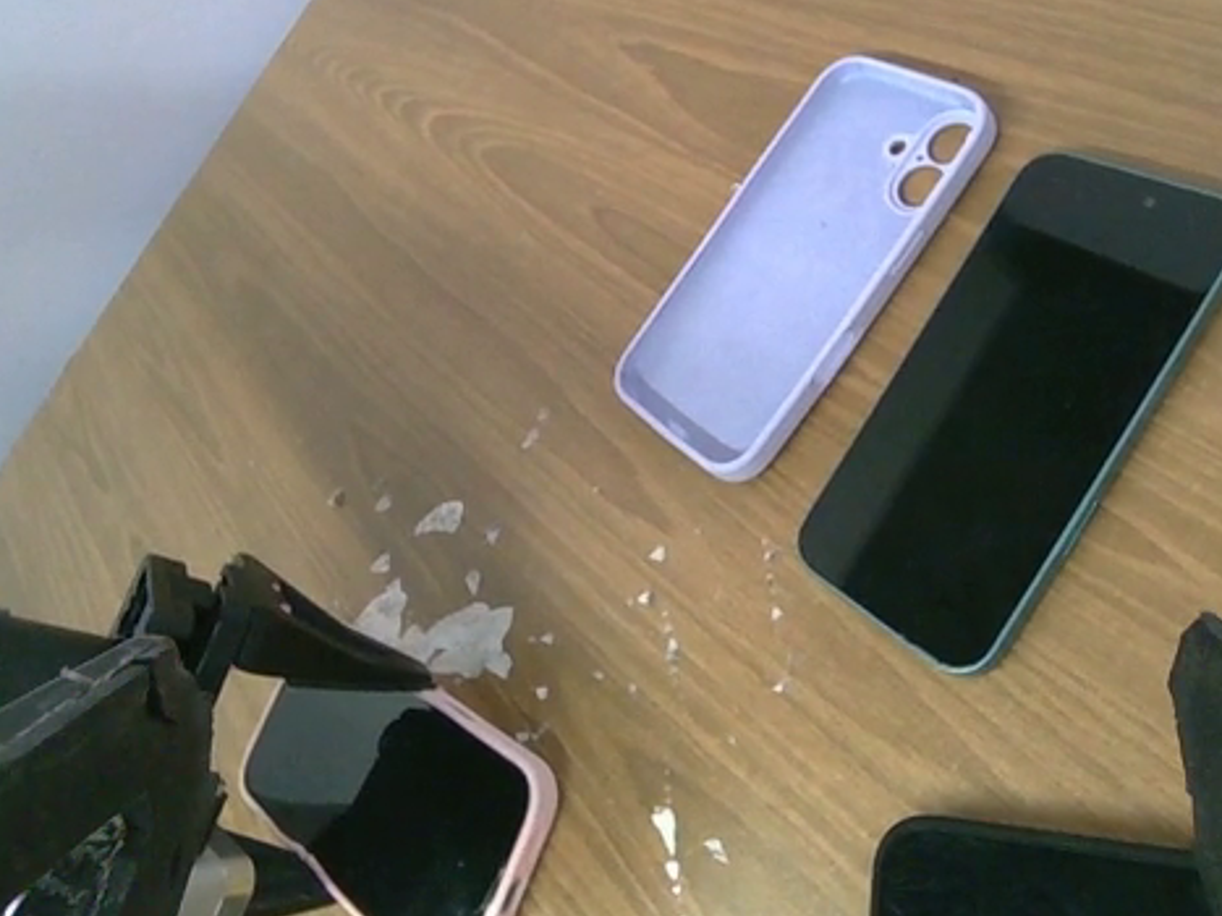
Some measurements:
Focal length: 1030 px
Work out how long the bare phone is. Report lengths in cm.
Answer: ~14.5 cm
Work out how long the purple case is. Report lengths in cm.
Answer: ~15.2 cm
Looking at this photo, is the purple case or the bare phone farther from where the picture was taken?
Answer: The purple case
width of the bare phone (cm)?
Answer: ~6.9 cm
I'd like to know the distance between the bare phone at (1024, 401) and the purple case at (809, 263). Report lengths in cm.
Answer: ~9.5 cm
